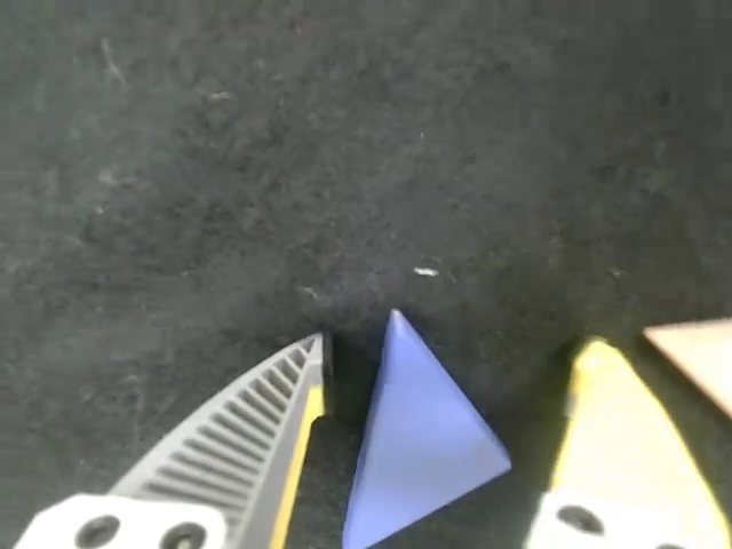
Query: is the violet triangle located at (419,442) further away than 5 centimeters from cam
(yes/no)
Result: Yes
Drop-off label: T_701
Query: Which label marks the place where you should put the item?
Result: The item should go to the place labelled T_701.
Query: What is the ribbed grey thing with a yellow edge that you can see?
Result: It is one of the fingers of your own gripper.
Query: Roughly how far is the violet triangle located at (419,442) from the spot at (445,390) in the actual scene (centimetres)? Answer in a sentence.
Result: The actual distance between the violet triangle located at (419,442) and the spot at (445,390) is close to 1.5 centimeters.
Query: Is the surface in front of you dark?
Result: Yes, the surface is dark, close to black.
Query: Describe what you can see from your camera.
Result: I see a dark, scuffed surface with a few pale specks on it. A blue-violet triangular piece sits between my two gripper fingers, and part of a pinkish-tan piece shows at the right edge.
